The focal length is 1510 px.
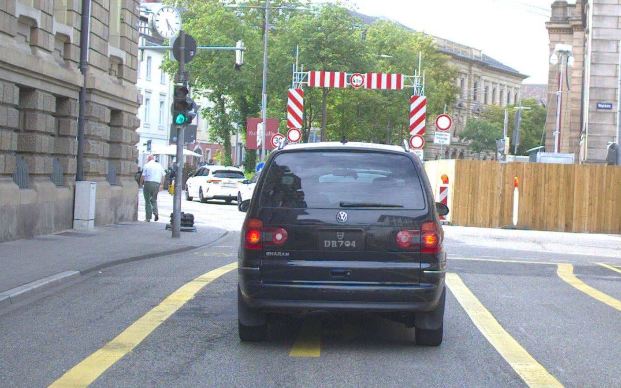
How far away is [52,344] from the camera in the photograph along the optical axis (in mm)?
12690

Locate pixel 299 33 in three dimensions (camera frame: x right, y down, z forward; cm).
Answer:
(-57, -833, 7884)

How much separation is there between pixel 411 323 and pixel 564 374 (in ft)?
5.34

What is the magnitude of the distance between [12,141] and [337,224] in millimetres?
13656

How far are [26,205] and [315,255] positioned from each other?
47.6ft

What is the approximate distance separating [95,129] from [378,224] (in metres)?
20.6

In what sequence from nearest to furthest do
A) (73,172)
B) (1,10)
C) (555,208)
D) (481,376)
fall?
(481,376) → (1,10) → (73,172) → (555,208)

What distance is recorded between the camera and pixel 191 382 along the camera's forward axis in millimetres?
10630

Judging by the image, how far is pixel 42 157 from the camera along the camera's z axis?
27713mm

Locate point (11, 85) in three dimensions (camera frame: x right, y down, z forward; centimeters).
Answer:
(-483, -174, 2450)

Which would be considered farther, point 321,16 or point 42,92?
point 321,16

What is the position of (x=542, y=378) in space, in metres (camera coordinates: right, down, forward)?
(1.72, 1.36, 11.19)

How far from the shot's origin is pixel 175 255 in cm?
2550

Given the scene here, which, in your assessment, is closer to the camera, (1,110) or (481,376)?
(481,376)

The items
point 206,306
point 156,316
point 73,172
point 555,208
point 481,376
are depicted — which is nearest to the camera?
point 481,376

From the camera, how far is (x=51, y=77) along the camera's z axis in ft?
90.2

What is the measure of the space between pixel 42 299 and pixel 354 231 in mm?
6139

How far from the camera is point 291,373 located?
37.0ft

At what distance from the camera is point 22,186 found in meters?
25.3

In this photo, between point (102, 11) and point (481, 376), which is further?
point (102, 11)

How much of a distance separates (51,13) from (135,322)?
46.0 feet

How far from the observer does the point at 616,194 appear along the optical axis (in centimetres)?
4380

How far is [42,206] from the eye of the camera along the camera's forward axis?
2688cm
